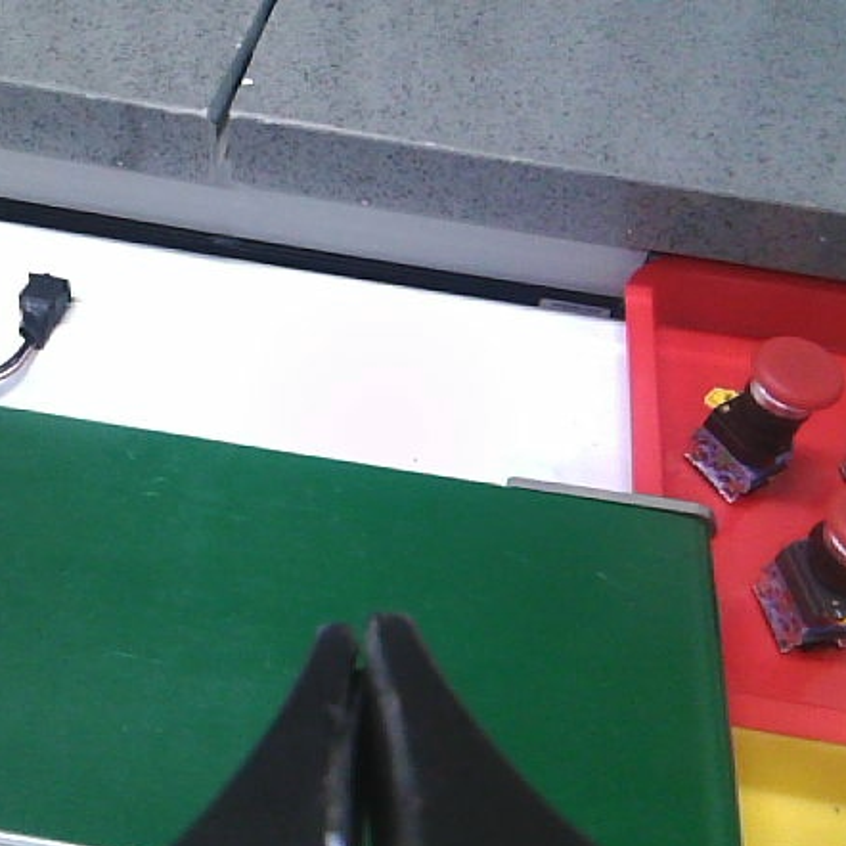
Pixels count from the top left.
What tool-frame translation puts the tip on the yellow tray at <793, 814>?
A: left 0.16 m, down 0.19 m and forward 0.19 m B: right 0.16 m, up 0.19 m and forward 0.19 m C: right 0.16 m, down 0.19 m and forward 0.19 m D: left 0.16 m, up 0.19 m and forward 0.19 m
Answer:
C
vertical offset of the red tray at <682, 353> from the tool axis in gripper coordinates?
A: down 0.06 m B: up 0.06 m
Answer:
A
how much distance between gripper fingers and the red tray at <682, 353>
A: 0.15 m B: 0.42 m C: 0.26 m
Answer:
B
